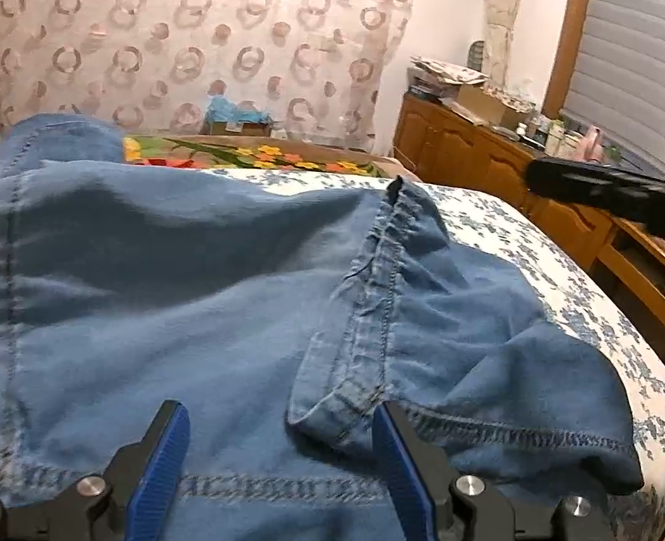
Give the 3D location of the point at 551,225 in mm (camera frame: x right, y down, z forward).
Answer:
(877, -195, 1375)

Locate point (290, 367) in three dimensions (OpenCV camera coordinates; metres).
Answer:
(-0.019, 0.044, 0.174)

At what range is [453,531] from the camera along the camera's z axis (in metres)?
0.064

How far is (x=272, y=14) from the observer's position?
169.3cm

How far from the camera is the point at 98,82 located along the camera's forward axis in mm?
1535

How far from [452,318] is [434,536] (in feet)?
0.557

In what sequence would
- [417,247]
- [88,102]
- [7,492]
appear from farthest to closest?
[88,102], [417,247], [7,492]

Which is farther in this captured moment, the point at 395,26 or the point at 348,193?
the point at 395,26

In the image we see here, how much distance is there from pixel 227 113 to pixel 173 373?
1.957 metres

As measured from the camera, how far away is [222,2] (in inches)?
61.67

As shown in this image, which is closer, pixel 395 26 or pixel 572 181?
pixel 572 181

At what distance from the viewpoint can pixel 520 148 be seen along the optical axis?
151.4 cm

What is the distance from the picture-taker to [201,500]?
0.109 m

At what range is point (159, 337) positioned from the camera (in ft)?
0.548

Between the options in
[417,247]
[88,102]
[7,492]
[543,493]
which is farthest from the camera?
[88,102]

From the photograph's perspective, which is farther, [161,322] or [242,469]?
[161,322]

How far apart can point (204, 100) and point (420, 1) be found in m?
1.405

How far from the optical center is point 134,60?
155.5cm

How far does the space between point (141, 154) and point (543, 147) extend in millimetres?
1767

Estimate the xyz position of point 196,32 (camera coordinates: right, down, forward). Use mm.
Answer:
(-633, -1224, 1612)

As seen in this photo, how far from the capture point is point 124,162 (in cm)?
33.2

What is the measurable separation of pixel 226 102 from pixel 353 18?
84.2 centimetres

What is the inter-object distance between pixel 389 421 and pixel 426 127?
222.1 centimetres
